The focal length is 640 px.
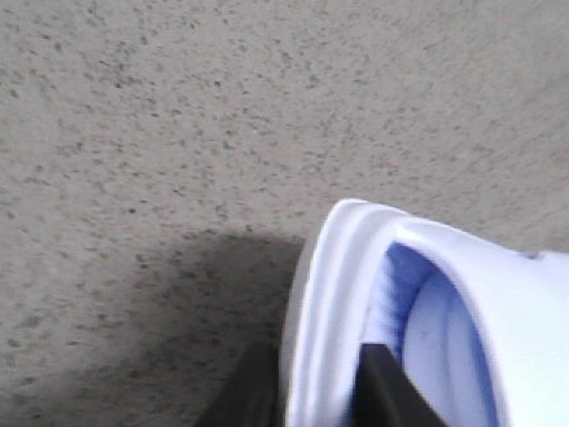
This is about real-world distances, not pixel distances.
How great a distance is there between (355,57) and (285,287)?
0.137 meters

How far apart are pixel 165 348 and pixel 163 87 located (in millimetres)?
93

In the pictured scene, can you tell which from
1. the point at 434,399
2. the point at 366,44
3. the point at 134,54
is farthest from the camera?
the point at 366,44

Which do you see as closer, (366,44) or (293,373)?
(293,373)

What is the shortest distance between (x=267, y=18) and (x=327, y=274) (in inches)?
7.49

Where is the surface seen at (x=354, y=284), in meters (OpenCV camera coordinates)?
(0.012, 0.012, 0.112)

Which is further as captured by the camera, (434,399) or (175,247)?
(175,247)

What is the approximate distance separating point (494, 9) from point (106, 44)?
301mm

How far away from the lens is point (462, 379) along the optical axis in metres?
0.143

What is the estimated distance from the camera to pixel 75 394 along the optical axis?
0.528 ft

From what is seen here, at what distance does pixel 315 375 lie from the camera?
9.9 cm

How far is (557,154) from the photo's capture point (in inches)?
14.91

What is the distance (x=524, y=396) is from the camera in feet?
0.434

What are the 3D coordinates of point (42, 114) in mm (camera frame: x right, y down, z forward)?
(-71, -29, 192)

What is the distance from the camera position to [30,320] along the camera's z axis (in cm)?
16.3

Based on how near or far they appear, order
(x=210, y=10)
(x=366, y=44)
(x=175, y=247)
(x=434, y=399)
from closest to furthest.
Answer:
(x=434, y=399), (x=175, y=247), (x=210, y=10), (x=366, y=44)

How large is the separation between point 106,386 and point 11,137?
0.074m

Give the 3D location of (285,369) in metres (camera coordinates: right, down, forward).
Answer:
(0.000, 0.025, 0.101)

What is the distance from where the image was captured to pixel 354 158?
26.5 centimetres

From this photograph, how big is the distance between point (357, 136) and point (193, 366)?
0.132 metres

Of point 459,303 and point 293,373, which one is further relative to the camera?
point 459,303

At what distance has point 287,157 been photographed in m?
0.243

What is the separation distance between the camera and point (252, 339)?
19.6 centimetres
